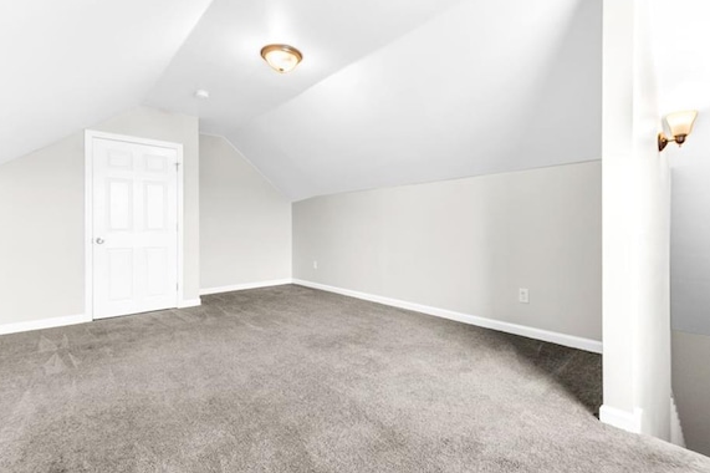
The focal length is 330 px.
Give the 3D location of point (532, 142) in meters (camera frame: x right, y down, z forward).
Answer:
(1.51, -0.80, 2.79)

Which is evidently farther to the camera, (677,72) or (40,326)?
(40,326)

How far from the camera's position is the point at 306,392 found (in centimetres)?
207

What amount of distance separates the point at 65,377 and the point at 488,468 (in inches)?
106

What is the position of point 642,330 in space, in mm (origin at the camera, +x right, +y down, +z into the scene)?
(1606, 522, 1840)

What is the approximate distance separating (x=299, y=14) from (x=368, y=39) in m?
0.55

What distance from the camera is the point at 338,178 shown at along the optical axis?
469 cm

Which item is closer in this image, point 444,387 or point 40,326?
point 444,387

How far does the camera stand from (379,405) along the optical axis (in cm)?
191

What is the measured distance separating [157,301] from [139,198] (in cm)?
125

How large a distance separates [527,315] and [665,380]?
4.64 feet

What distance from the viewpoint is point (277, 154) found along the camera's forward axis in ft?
16.1

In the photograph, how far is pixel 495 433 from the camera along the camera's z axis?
163 cm

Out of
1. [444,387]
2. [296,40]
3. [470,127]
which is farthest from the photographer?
[470,127]

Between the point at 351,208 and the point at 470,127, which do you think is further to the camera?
the point at 351,208

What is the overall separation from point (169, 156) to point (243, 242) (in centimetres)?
179

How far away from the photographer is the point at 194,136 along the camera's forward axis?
432 cm

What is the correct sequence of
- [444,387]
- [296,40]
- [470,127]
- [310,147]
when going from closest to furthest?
[444,387]
[296,40]
[470,127]
[310,147]

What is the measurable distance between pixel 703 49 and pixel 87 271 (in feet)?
18.4

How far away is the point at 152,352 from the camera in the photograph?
2.75 meters

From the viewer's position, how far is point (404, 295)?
4178 mm

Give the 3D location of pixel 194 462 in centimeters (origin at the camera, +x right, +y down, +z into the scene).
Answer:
(-69, 97, 146)

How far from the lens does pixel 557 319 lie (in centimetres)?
290
